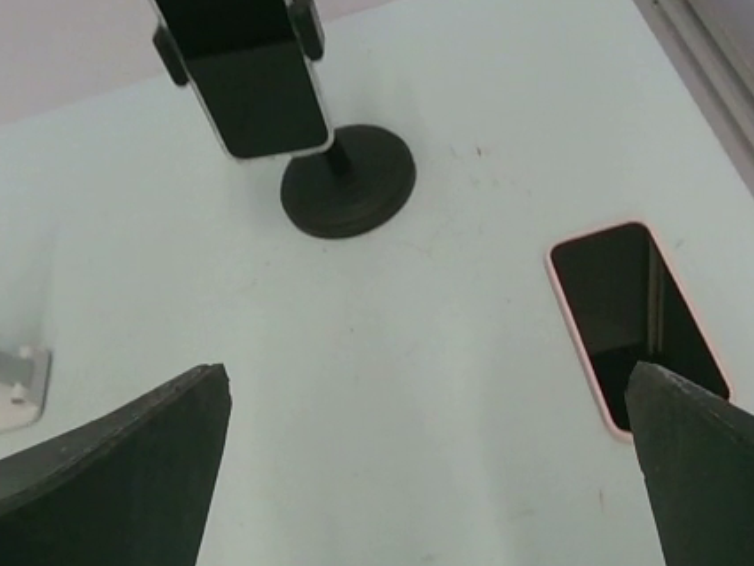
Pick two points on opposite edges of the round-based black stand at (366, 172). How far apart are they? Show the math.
True size ≈ 10.7 cm
Endpoints: (293, 220), (407, 146)
Apparent size = sqrt((407 - 293)^2 + (220 - 146)^2) = 136 px
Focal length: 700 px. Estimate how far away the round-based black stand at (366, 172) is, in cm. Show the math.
Distance from the camera = focal length * true size / apparent size = 700 * 10.7 / 136 = 55.1 cm
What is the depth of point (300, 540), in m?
0.415
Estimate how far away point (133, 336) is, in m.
0.528
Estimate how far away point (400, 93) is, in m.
0.608
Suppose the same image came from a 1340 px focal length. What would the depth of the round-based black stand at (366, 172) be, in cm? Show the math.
Distance from the camera = focal length * true size / apparent size = 1340 * 10.7 / 136 = 105.4 cm
